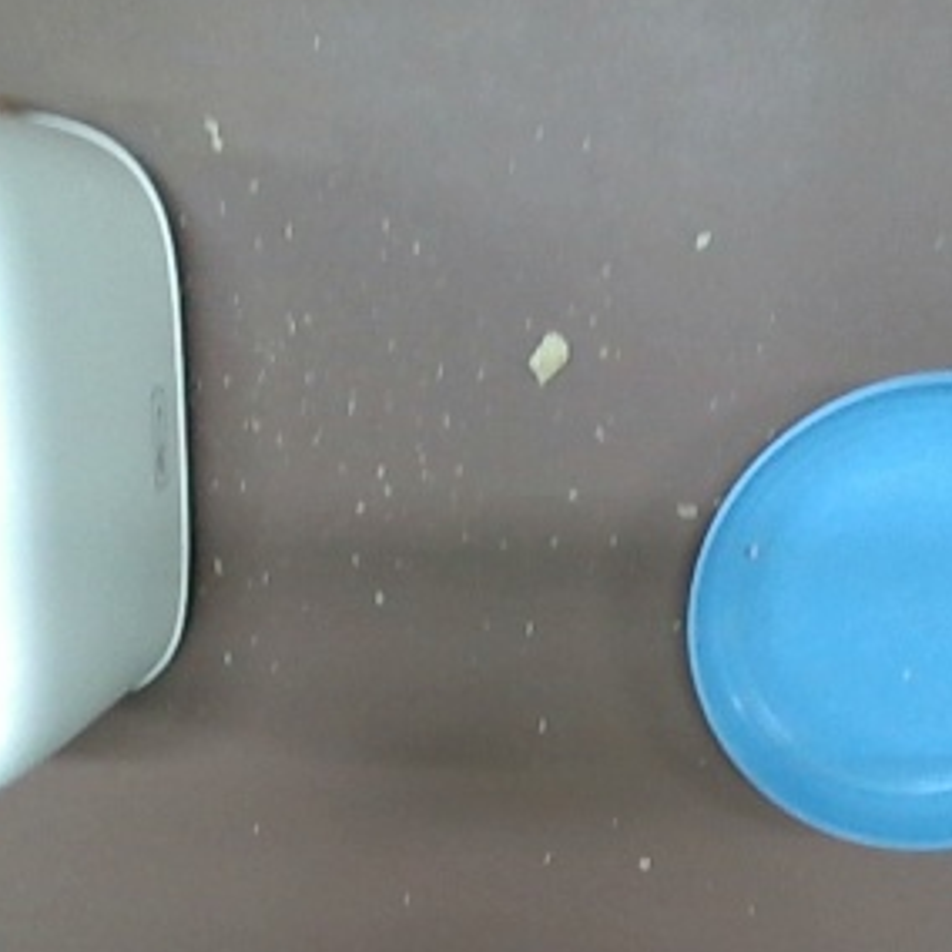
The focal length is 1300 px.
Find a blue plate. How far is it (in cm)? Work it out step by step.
Location: (933, 628)
Opposite edges: (936, 373), (936, 846)
Size in the image = 846 - 373 = 473 px
Real size ~ 19.8 cm
Distance = focal length * real size / size in the image = 1300 * 19.8 / 473 = 54.4 cm
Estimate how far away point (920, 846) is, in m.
0.55
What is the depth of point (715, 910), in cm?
58.9
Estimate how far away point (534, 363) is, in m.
0.52
